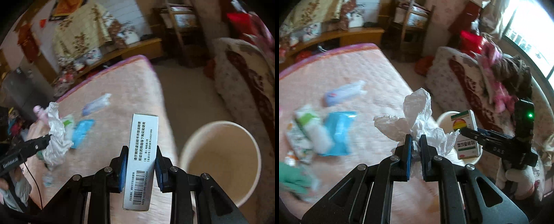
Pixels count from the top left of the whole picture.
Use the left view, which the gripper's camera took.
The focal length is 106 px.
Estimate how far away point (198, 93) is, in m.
0.808
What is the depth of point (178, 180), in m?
0.063
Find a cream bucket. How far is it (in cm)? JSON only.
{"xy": [221, 158], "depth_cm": 34.2}
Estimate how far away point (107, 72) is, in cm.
58.5
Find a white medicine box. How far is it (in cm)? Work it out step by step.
Pixel: (142, 155)
Endpoints: (127, 160), (154, 164)
Apparent size = sqrt((154 - 127)**2 + (164 - 160)**2) = 27 px
Physical size ~ 2.6 cm
Depth = focal length * physical size / apparent size = 106 * 2.6 / 27 = 10.2 cm
